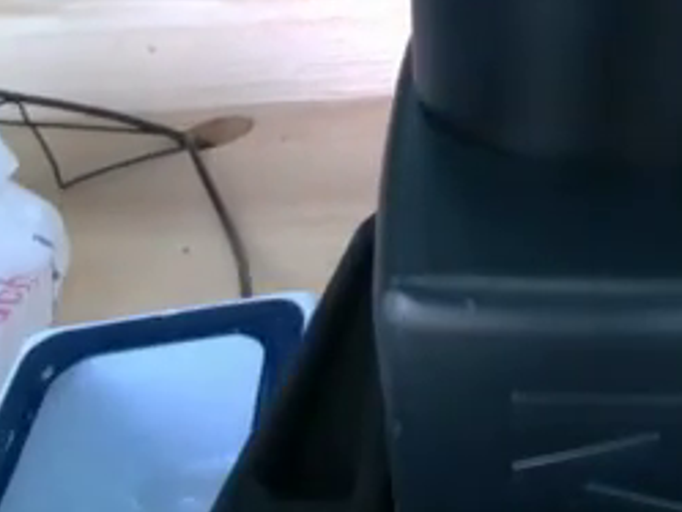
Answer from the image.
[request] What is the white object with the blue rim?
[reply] It appears to be an open container, such as a tray or basin.
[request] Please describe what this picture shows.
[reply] The picture shows a close view of a large dark object on the right, a white container with a blue rim at the lower left, and a thin dark wire-like frame and a partly visible white item with red markings, against a pale wooden surface.
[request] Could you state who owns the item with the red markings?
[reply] The photo does not show who owns it, so I cannot tell.
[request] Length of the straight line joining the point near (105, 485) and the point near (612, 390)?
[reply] 19.4 centimetres.
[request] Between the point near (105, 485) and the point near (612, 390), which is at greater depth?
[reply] The point near (105, 485).
